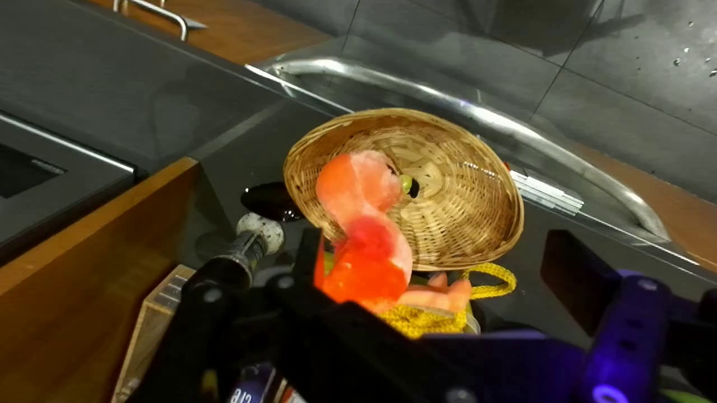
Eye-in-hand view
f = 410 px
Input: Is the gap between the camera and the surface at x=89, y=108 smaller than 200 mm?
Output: no
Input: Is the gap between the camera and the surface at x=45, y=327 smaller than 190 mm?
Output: no
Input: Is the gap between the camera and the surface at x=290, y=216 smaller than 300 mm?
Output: no
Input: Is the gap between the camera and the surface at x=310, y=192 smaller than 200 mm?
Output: no
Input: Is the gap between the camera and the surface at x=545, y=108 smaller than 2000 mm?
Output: yes
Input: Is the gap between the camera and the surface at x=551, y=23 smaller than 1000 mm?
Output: yes
